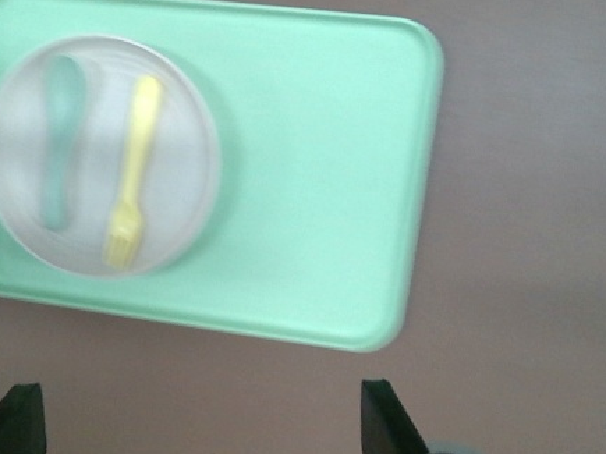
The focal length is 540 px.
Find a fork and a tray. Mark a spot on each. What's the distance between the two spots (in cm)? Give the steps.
Fork: pixel (126, 223), depth ≈ 45.0 cm
Tray: pixel (321, 98), depth ≈ 42.3 cm
Gap across the image ≈ 18.7 cm
Depth gap = 45.0 - 42.3 = 2.7 cm
Straight-line distance = √(gap across the image² + depth gap²) = √(18.7² + 2.7²) = 18.9 cm
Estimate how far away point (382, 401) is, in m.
0.132
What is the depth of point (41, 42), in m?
0.445
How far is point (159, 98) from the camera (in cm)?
43.7
